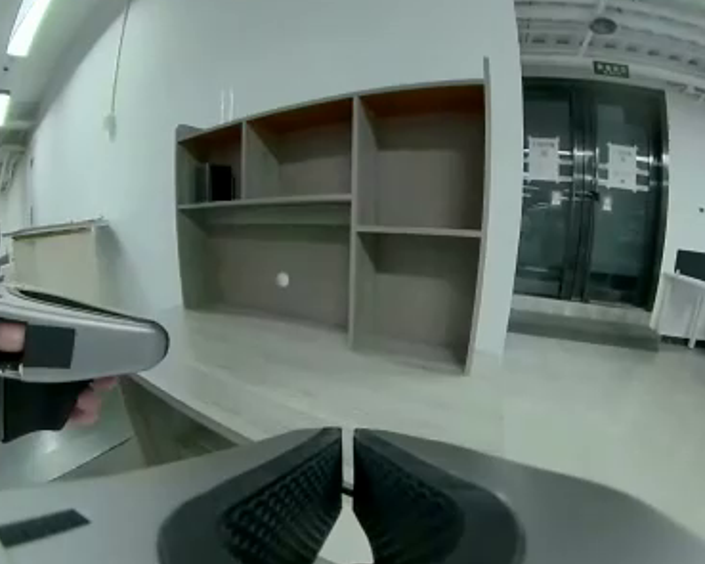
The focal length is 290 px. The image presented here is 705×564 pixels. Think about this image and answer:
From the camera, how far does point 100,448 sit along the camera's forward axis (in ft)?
2.294

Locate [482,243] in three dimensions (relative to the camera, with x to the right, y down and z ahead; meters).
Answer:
(0.226, -0.067, 0.479)

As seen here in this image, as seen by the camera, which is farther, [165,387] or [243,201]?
[243,201]

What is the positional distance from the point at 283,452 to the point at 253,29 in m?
1.145

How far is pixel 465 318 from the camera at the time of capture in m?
0.625

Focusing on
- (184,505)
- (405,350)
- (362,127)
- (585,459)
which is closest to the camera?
(184,505)

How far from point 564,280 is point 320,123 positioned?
3129 mm

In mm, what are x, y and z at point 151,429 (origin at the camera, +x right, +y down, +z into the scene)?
(-626, 459, 731)

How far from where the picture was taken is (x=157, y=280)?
3.875 feet

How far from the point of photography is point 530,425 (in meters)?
1.299

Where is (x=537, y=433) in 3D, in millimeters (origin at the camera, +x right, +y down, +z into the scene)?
(951, 763, 1232)

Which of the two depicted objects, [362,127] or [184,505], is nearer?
[184,505]

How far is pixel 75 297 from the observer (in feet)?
3.412

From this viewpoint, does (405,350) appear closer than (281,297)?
Yes

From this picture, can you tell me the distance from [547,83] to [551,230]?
5.194ft

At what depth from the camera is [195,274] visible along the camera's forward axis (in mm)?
885

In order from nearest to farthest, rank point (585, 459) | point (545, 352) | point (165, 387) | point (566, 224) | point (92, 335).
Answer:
point (92, 335), point (165, 387), point (585, 459), point (545, 352), point (566, 224)

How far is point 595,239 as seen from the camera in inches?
98.48

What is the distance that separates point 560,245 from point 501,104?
9.375 ft

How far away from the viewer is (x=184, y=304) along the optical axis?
863 mm

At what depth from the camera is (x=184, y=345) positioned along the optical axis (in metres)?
0.611

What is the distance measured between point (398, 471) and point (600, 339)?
323.6cm

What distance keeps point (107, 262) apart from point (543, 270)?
379.5 cm
